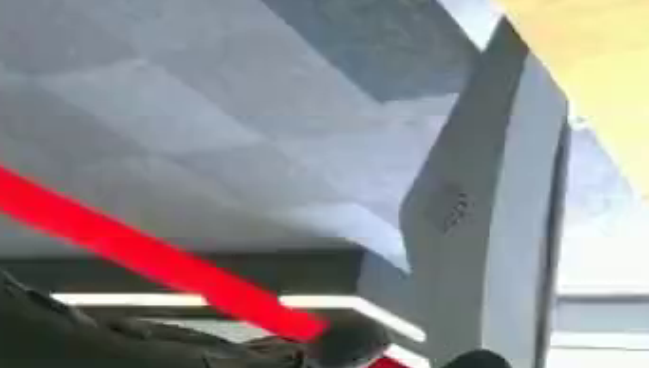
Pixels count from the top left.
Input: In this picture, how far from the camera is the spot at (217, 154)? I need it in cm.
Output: 283.3 centimeters.
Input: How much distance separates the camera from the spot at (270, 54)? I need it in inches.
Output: 84.0 inches.
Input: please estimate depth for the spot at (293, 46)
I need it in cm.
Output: 206.7 centimeters.
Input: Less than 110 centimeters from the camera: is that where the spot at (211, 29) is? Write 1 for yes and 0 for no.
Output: 0
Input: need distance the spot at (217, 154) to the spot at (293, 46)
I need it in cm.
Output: 84.7 centimeters.
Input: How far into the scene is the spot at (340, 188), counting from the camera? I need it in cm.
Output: 288.4 centimeters.
